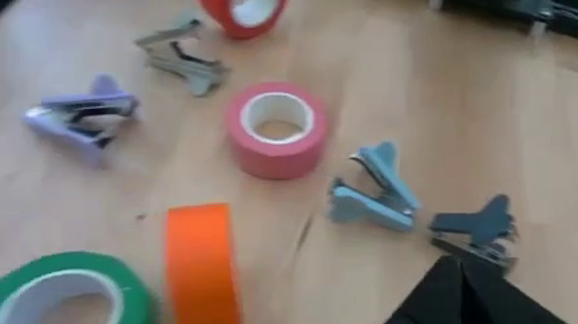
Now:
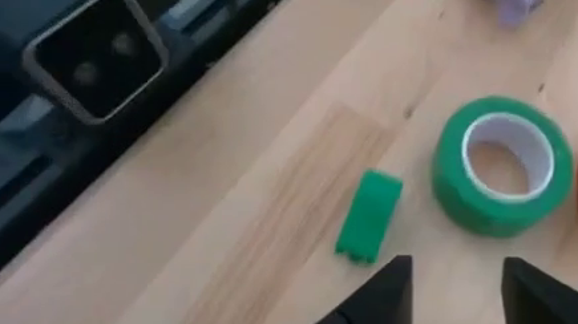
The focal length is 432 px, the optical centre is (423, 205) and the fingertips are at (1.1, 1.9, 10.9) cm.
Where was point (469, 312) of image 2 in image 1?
out of view
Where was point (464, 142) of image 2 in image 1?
out of view
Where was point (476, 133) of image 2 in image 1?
[22, 305]
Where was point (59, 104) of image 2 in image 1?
out of view
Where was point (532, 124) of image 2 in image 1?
[88, 271]
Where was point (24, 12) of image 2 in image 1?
out of view
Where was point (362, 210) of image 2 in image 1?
out of view
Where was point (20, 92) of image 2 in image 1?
out of view
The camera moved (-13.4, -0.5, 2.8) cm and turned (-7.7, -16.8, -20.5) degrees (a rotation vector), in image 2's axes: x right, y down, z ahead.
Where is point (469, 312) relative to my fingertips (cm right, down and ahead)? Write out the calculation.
Same point in image 1: out of view, so can't triangulate
Estimated depth ~ 18.8 cm
Right of the camera = (x - centre x) * depth / focal length = (469 - 423) * 18.8 / 432 = 2.0 cm
Down from the camera = (y - centre y) * depth / focal length = (312 - 205) * 18.8 / 432 = 4.7 cm
Offset = (right, down, depth) - fingertips = (2.0, 4.7, 18.8) - (1.1, 1.9, 10.9) = (0.9, 2.8, 7.9) cm
Would the fingertips close on that exact spot? no
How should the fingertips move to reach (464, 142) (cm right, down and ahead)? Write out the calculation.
Same point in image 1: out of view, so can't triangulate
Estimated depth ~ 18.8 cm
Right of the camera = (x - centre x) * depth / focal length = (464 - 423) * 18.8 / 432 = 1.8 cm
Down from the camera = (y - centre y) * depth / focal length = (142 - 205) * 18.8 / 432 = -2.7 cm
Offset = (right, down, depth) - fingertips = (1.8, -2.7, 18.8) - (1.1, 1.9, 10.9) = (0.7, -4.6, 7.9) cm
Would the fingertips close on that exact spot? no
